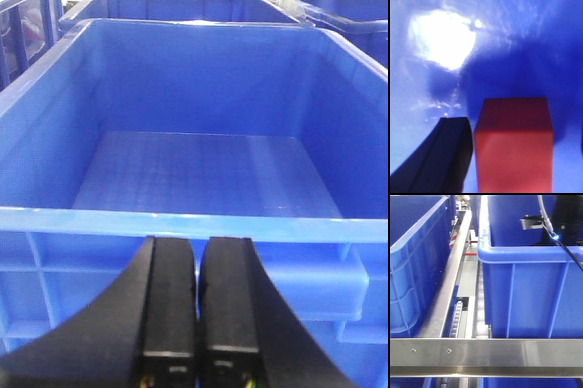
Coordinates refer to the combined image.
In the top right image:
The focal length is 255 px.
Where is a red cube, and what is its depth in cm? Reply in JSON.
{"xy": [514, 152], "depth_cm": 11.7}
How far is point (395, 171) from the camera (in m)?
0.079
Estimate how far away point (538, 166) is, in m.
0.120
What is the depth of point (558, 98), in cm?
15.8
